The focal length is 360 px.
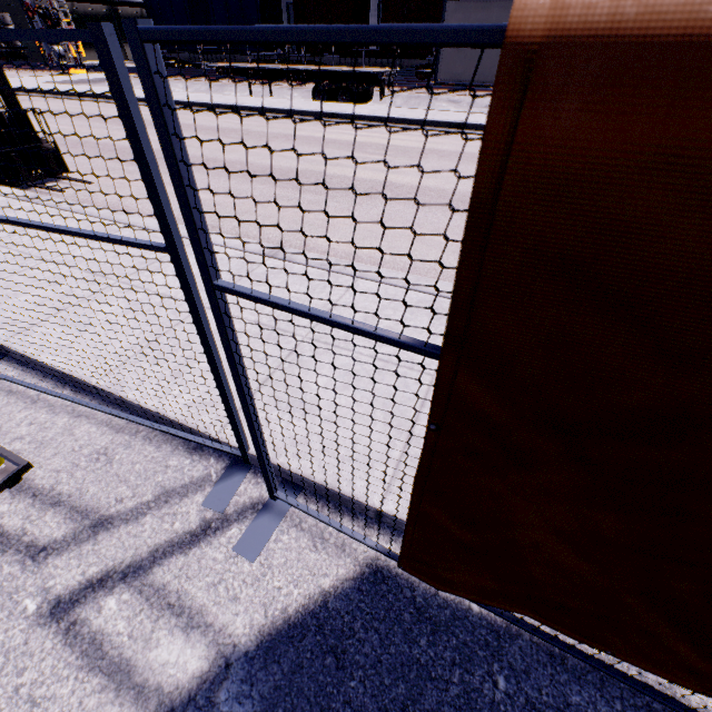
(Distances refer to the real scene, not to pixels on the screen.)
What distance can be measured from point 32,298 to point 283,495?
12.3 ft

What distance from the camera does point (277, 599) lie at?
6.28 ft

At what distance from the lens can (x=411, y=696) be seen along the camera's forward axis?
64.2 inches

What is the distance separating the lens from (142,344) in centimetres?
328

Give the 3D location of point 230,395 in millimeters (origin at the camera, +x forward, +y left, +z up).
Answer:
(2070, 728, -230)

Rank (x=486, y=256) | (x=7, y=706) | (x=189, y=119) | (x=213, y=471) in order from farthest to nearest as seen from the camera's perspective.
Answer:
1. (x=189, y=119)
2. (x=213, y=471)
3. (x=7, y=706)
4. (x=486, y=256)

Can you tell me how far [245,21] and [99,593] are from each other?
3635 cm

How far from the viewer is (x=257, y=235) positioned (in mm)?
5797

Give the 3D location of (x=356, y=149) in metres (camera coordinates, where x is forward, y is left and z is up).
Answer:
(10.50, -0.02, 6.09)

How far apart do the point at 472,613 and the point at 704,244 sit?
2.03 metres

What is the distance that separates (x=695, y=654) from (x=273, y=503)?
2.02 m

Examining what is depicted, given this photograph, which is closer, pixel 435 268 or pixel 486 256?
pixel 486 256

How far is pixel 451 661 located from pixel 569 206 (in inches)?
81.9

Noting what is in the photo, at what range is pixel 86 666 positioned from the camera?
170cm

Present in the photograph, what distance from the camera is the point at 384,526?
2.20 meters

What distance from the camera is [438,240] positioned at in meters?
5.69

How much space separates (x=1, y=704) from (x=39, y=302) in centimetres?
355

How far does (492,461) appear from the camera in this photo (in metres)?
0.99

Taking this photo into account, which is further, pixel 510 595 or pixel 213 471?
pixel 213 471

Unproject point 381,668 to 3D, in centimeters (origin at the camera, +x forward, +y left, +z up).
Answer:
(171, -12, -149)

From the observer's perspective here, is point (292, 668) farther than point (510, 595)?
Yes

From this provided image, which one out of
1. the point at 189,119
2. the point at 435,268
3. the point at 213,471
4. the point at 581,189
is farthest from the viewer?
the point at 189,119

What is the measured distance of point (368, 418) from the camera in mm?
2650
